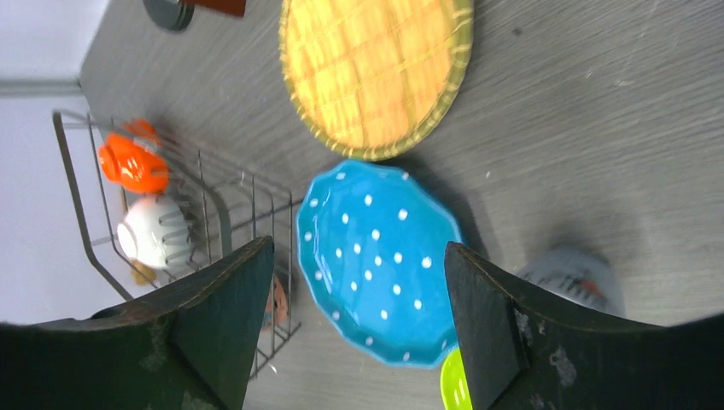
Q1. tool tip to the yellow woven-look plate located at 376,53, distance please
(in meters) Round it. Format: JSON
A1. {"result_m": 0.19}

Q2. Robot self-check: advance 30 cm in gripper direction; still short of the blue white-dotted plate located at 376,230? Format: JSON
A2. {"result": false}

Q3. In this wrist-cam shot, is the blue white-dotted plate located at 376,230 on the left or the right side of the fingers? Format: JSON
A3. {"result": "right"}

